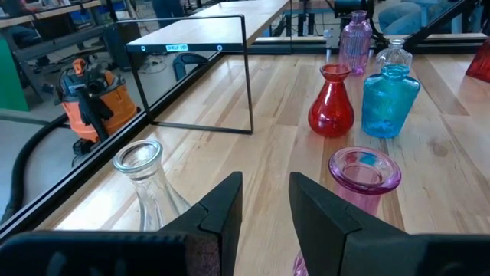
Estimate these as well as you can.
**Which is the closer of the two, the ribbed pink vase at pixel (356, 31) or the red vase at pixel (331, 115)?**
Should be the red vase.

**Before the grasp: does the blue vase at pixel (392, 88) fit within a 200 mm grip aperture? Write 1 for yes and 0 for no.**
1

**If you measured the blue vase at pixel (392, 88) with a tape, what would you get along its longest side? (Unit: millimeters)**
It measures roughly 105 mm.

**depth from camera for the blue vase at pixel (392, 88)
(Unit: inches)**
13.0 in or so.

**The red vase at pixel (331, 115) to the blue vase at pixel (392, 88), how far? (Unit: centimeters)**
About 8.6 cm, straight-line.

